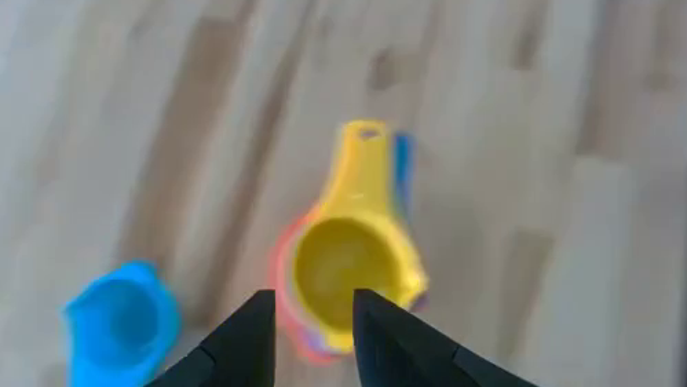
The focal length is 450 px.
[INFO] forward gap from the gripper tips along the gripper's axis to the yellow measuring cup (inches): 5.9
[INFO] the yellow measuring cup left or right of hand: right
